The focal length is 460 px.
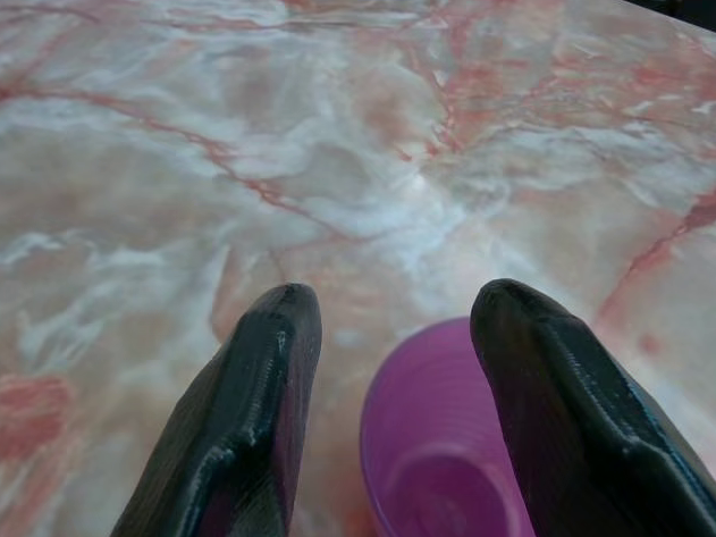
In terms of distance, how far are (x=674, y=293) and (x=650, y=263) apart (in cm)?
2.2

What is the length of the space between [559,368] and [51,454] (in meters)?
0.204

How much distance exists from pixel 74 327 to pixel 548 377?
231 millimetres

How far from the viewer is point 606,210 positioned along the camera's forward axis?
0.976 feet

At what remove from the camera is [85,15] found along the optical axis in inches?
19.15

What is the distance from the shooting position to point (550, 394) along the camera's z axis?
0.067 m

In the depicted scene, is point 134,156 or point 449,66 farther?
point 449,66

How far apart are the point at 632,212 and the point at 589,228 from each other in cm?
3.8

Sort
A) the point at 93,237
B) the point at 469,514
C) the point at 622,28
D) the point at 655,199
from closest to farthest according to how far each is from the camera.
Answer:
the point at 469,514, the point at 93,237, the point at 655,199, the point at 622,28

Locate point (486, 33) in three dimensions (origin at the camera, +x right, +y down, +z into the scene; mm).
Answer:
(135, -247, 480)

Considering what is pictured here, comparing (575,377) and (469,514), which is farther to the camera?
(469,514)

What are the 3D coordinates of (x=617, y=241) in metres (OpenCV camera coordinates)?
(0.159, -0.017, 0.278)

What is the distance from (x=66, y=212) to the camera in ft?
0.922

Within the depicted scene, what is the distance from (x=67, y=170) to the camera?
30.8 cm

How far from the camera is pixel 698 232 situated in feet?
0.936

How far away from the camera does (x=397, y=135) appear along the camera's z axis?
346 mm

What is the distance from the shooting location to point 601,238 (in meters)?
0.280

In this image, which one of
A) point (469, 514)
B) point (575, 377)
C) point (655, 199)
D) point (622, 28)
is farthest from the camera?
point (622, 28)

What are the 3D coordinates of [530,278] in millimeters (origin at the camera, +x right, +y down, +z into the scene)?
(96, 6, 256)

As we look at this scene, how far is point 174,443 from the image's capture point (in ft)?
0.194

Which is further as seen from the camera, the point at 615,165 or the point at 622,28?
the point at 622,28

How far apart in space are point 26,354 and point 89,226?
0.087 meters

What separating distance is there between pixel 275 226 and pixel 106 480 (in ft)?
0.505
